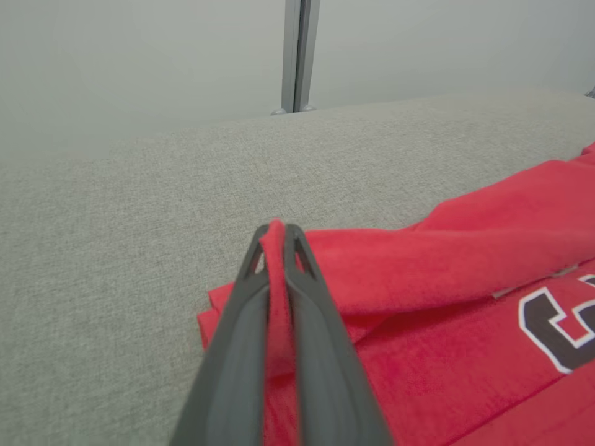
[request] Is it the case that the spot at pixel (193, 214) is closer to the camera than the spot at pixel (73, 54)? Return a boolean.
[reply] True
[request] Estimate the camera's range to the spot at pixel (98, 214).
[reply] Approx. 7.8 in
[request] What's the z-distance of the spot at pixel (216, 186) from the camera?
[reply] Approx. 8.9 in
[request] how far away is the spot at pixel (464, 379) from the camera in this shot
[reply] Approx. 5.2 in
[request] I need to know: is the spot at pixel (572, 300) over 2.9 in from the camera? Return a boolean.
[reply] True
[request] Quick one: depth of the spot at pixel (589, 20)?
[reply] Approx. 30.4 in
